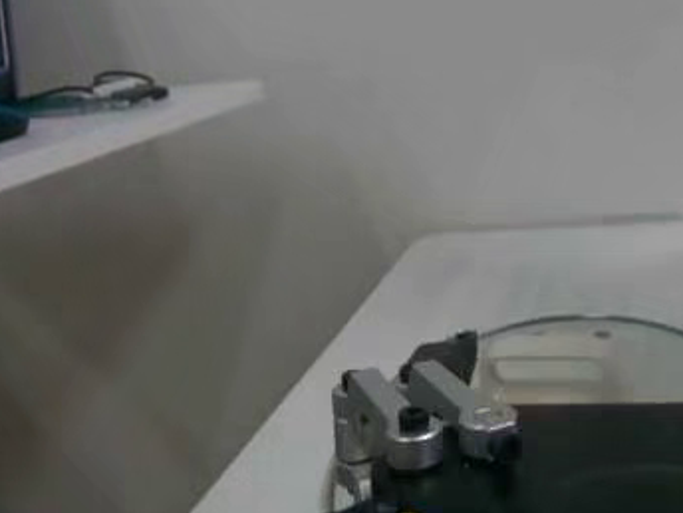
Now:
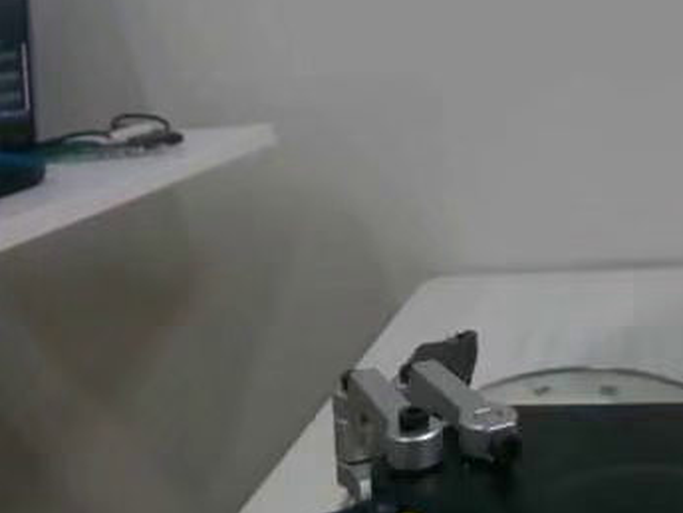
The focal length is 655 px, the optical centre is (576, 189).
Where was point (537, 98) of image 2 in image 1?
[527, 51]
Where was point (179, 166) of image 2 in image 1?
[167, 118]
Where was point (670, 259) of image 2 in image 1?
[662, 213]
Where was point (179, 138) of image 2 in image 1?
[165, 92]
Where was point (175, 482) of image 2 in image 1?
[173, 443]
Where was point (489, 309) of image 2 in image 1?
[483, 264]
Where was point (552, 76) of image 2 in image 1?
[543, 29]
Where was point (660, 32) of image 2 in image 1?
out of view
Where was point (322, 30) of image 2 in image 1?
out of view
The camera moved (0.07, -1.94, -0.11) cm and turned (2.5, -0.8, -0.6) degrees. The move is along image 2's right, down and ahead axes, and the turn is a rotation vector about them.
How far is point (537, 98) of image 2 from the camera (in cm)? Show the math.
Same point in image 1: (527, 51)
Lens distortion: small
With the camera's turn undone = (527, 51) rotated by (-2.5, 0.8, 0.6) degrees = (538, 80)
Parallax in y = 80 - 98 = -18 px
Pixels from centre = 80 - 189 = -109 px
Depth = (focal length · move down - pixels from centre · move ahead) / parallax = (655 · (-1.94) - (-109) · (-0.11)) / (-18) = (-1270.7 - 11.99) / (-18) = -1282.69 / (-18) = 71.3 cm
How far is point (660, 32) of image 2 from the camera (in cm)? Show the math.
Same point in image 1: out of view, so can't triangulate
Depth ≈ 68.3 cm
